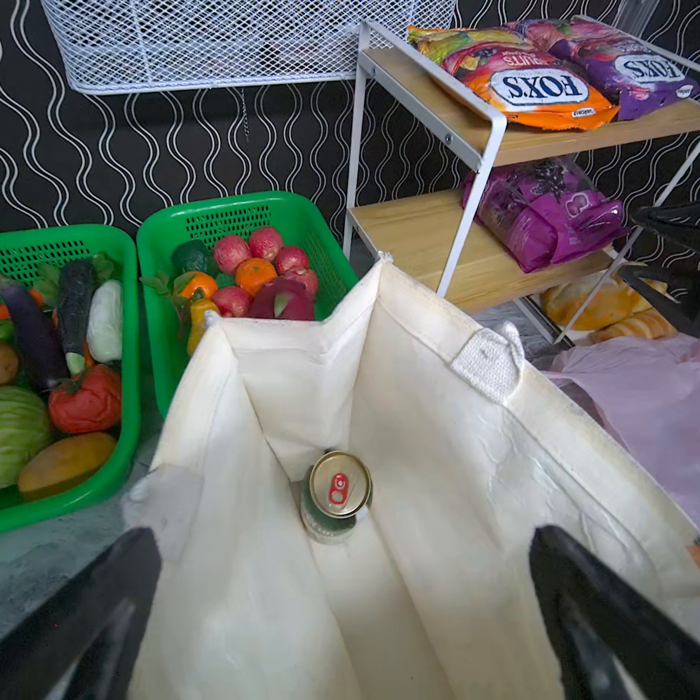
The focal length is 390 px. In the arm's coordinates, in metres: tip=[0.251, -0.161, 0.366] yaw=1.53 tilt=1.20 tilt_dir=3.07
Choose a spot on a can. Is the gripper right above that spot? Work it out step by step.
Can: at (339, 479)
Going straight down, the gripper lands at: (310, 659)
Offset right in the picture: about 0.018 m
Offset up in the picture: about 0.115 m
Picture right, in the arm's axes = (cos(yaw), sin(yaw)) = (cos(1.53), sin(1.53)) = (0.041, 0.999)
Picture up, in the arm's axes = (-sin(yaw), cos(yaw)) = (-0.999, 0.041)
Move = offset right * picture right + offset up * picture up = 0.018 * (0.041, 0.999) + 0.115 * (-0.999, 0.041) = (-0.114, 0.023) m
Target = tip + move = (0.251, -0.161) + (-0.114, 0.023) = (0.137, -0.138) m
Distance to move = sqrt((-0.114)^2 + 0.023^2) = 0.116 m
Lined up (within 0.02 m)? 0.116 >= 0.02, so no
